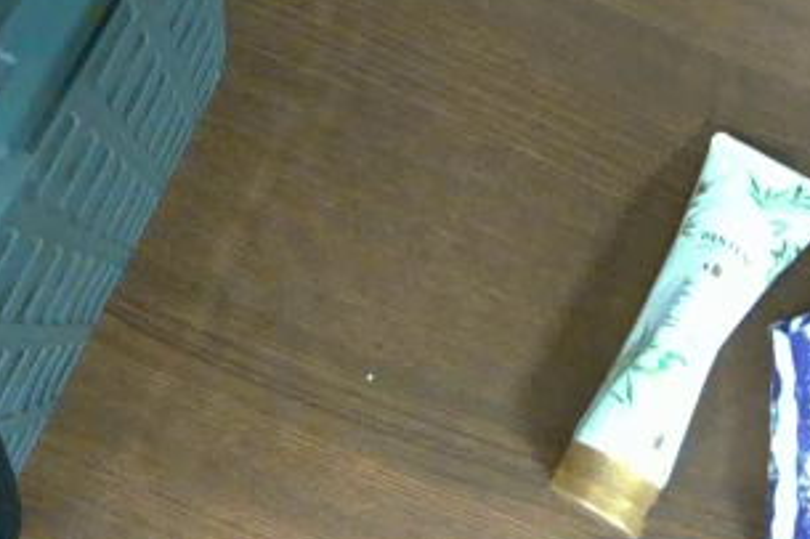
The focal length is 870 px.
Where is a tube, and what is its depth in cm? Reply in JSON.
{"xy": [760, 208], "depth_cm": 45.5}
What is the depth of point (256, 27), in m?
0.483
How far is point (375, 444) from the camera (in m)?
0.438
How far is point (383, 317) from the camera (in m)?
0.453
